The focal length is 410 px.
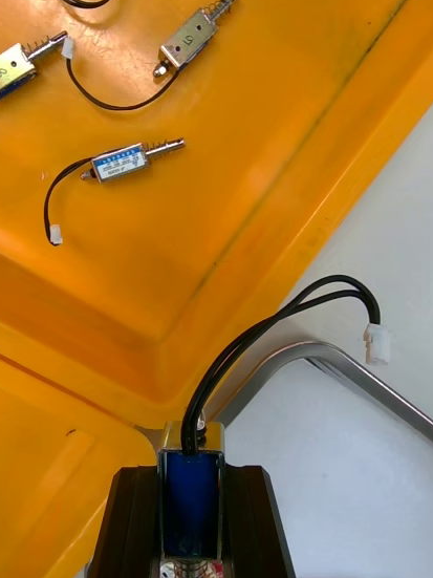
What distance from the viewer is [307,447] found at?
1.048 ft

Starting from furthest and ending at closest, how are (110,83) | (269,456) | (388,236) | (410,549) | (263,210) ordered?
(410,549) → (269,456) → (388,236) → (263,210) → (110,83)

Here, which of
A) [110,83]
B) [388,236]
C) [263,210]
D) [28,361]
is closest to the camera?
[28,361]

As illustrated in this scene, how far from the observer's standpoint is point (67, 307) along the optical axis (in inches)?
9.60

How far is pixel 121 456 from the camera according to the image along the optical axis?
22.3 centimetres

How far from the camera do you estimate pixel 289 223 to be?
212mm

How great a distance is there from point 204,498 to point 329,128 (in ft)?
0.677

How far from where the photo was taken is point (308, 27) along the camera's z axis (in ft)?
0.762

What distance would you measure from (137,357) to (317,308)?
0.128 meters

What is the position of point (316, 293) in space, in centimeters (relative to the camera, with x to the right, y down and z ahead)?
(6.7, 0.3, 28.5)

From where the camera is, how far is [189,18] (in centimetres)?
22.0

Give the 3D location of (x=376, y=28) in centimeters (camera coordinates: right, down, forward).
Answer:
(9.2, -15.0, 23.9)

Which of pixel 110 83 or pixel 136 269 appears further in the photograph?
pixel 136 269

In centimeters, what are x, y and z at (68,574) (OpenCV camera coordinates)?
(-8.6, 16.5, 23.3)

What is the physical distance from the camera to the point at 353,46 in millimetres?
240

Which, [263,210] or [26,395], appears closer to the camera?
[26,395]

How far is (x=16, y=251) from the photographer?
9.51 inches

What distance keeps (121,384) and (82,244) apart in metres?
0.091

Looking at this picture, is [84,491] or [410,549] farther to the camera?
[410,549]

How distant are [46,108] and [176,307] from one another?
14.0cm

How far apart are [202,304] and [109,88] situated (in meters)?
0.134

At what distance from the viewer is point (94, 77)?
221 millimetres

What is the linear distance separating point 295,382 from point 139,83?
22.0cm
